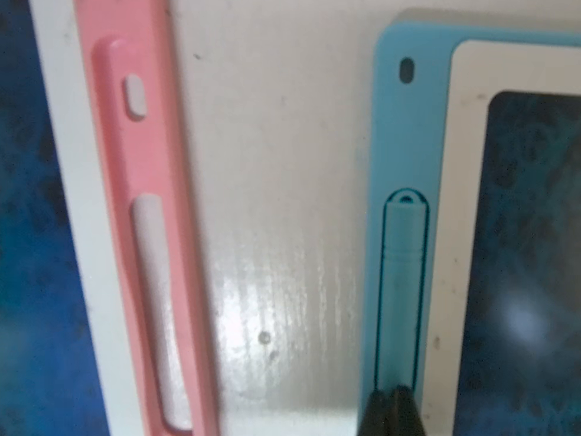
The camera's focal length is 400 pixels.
nearest to cam (the spot at (106,324)|the blue stylus seen at (402,270)): blue stylus seen at (402,270)
depth reading for the spot at (398,294) (millimeters): 90
camera depth of the spot at (416,166) (millimeters): 83
the spot at (567,45) z distance from camera (millimeters): 70
the spot at (56,75) z distance from camera (millimeters): 95
measured depth of the spot at (141,130) (millimeters): 94
the blue stylus seen at (402,270) / the spot at (416,166) distance (millimeters): 23
